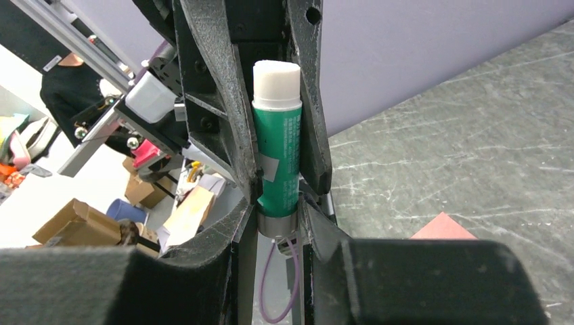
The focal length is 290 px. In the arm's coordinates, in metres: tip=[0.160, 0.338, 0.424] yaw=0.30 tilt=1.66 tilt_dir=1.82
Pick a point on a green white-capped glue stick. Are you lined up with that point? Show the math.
Green white-capped glue stick: pixel (275, 74)
Going straight down, the gripper lands at: (281, 198)
Offset right in the image ≈ 0.035 m, after correcting for the viewing angle (in raw pixels, the point is left of the landing spot)
Offset up in the image ≈ 0.003 m
Image right, in the arm's axes = (cos(yaw), sin(yaw)) = (cos(0.30), sin(0.30)) = (0.955, 0.296)
Image up, in the arm's axes = (-sin(yaw), cos(yaw)) = (-0.296, 0.955)
Move = offset right × image right + offset up × image up = 0.035 × (0.955, 0.296) + 0.003 × (-0.296, 0.955) = (0.033, 0.013) m
New position = tip + move = (0.160, 0.338) + (0.033, 0.013) = (0.193, 0.351) m
Distance to move = √(0.033² + 0.013²) = 0.035 m
Lined up (within 0.02 m)? 0.035 ≥ 0.02, so no
